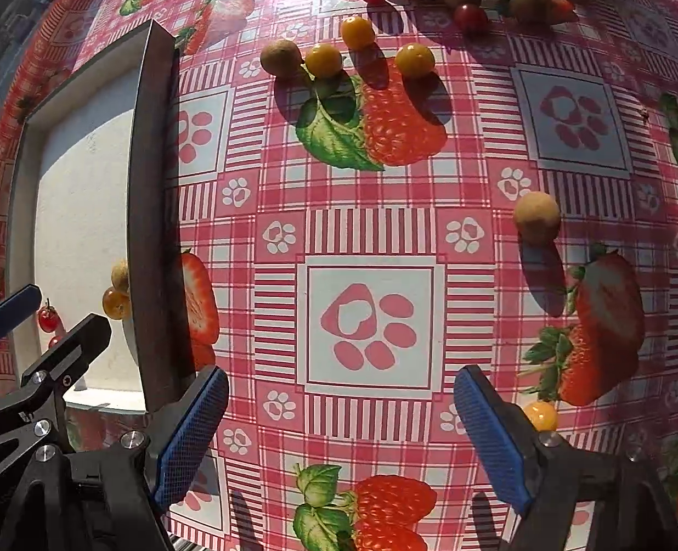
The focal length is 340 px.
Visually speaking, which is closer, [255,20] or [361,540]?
[361,540]

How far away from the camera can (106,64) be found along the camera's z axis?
8.07 inches

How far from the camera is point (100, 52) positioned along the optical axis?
0.191 metres

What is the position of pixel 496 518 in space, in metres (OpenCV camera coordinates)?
(0.093, 0.143, 0.145)

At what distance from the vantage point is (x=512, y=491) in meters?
0.060

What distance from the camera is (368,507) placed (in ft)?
0.533

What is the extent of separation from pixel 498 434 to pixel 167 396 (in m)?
0.179

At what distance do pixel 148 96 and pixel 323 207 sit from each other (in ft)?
0.497

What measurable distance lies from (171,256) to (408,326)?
151 mm

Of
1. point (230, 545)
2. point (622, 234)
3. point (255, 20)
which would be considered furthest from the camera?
point (255, 20)

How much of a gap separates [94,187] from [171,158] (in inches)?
3.34

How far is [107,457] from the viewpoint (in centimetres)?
6.0

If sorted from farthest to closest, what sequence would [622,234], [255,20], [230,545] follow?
[255,20], [230,545], [622,234]

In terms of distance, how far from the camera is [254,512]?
0.176 metres

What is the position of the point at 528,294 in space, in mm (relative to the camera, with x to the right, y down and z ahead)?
(96, 9, 153)

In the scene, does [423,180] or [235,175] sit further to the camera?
[235,175]

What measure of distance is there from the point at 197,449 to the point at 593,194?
216 mm

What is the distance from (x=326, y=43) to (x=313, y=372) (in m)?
0.205

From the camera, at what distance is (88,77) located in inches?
8.25

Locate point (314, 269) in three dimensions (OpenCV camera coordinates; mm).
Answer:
(-13, -3, 177)

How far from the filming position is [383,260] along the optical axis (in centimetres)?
17.0

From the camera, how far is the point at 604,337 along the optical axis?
0.141 meters
